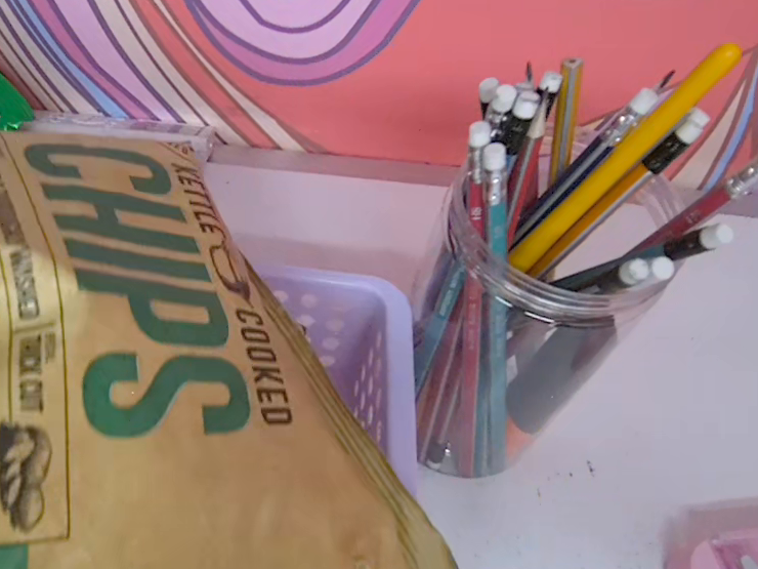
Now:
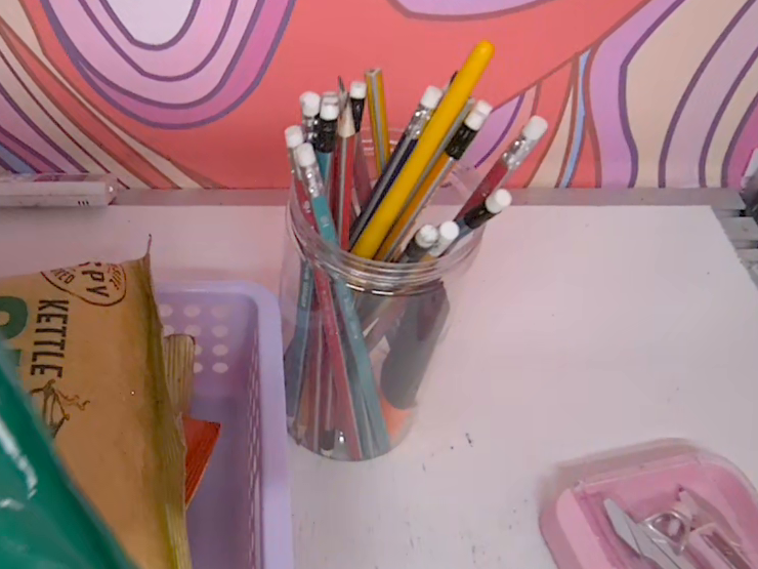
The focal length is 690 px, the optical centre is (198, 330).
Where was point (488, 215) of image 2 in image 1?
[697, 250]
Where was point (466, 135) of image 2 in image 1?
[674, 148]
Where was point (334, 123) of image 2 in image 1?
[527, 123]
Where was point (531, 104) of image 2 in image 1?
hidden
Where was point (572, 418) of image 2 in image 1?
[704, 456]
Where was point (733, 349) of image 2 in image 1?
out of view
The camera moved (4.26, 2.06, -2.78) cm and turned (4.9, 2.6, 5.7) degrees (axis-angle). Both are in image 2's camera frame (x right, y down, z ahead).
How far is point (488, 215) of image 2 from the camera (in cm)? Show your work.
In image 1: (697, 250)
Lens distortion: small, but non-square pixels can throw off triangulation
Depth ≈ 27.2 cm
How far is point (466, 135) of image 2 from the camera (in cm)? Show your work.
In image 1: (674, 148)
Lens distortion: small, but non-square pixels can throw off triangulation
Depth ≈ 28.9 cm
